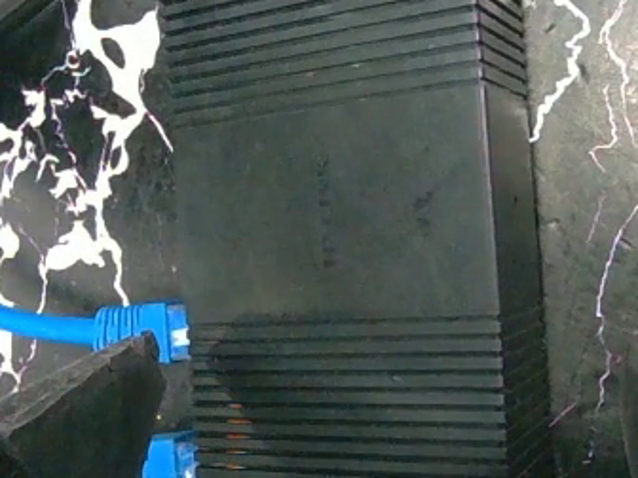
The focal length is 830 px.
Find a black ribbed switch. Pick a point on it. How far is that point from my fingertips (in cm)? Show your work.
Where the fingertips would meet: at (383, 358), depth ≈ 14.9 cm
Black ribbed switch: at (352, 215), depth ≈ 14.6 cm
Forward = object depth − fingertip depth = 14.6 − 14.9 = -0.3 cm
Right of the fingertips ≈ -0.5 cm
Down from the fingertips ≈ -2.6 cm
Straight-line distance = √(forward² + right² + down²) = √((-0.3)² + (-0.5)² + (-2.6)²) = 2.7 cm
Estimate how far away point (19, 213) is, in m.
0.213
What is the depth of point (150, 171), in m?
0.196
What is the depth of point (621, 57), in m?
0.152
